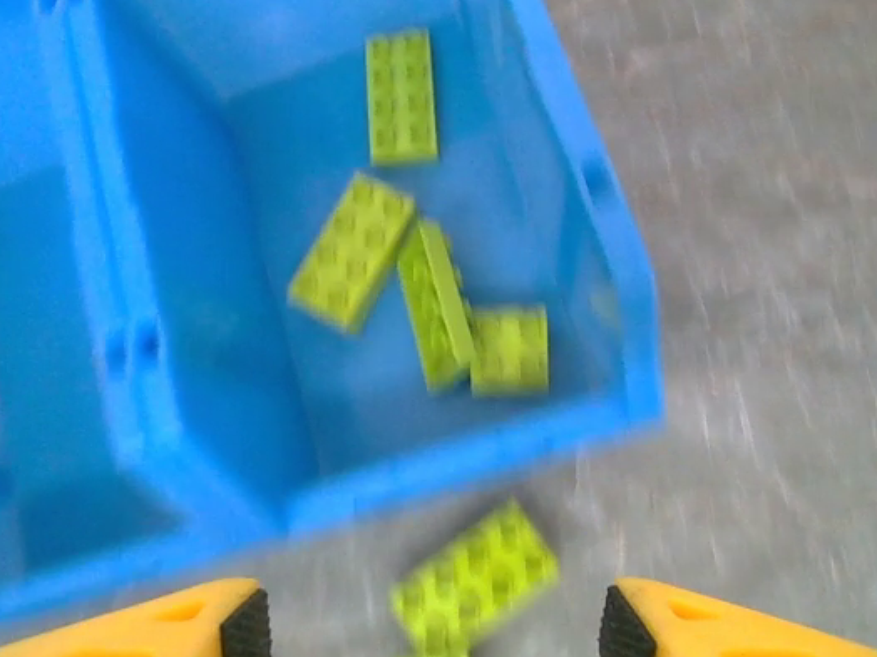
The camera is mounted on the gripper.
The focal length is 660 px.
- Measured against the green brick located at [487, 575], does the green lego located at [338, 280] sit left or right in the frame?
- Left.
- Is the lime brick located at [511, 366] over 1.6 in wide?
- No.
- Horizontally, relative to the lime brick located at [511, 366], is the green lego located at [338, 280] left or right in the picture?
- Left.
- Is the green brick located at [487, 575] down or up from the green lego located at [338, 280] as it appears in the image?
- Down.
